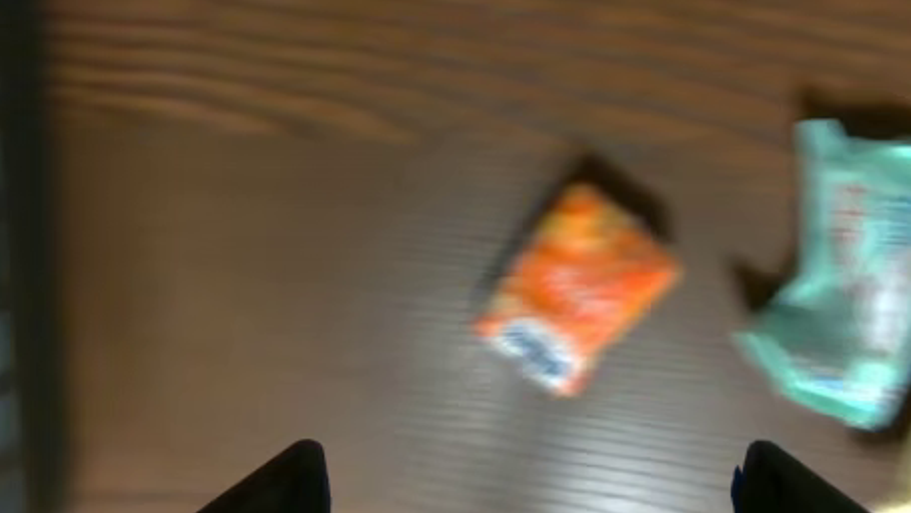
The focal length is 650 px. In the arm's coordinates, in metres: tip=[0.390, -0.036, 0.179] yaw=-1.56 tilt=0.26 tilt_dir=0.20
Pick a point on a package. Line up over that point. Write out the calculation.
Package: at (591, 275)
Spot straight below the gripper: (545, 251)
Error right in the picture ≈ 0.018 m
Error up in the picture ≈ -0.008 m
Picture right, in the arm's axes = (cos(yaw), sin(yaw)) = (cos(-1.56), sin(-1.56)) = (0.011, -1.000)
Picture up, in the arm's axes = (-sin(yaw), cos(yaw)) = (1.000, 0.011)
Move = error right × picture right + error up × picture up = 0.018 × (0.011, -1.000) + (-0.008) × (1.000, 0.011) = (-0.008, -0.018) m
Target = tip + move = (0.390, -0.036) + (-0.008, -0.018) = (0.382, -0.054) m
Distance to move = √((-0.008)² + (-0.018)²) = 0.01970 m
Lined up before the move (within 0.02 m)? 0.01970 < 0.02, so yes
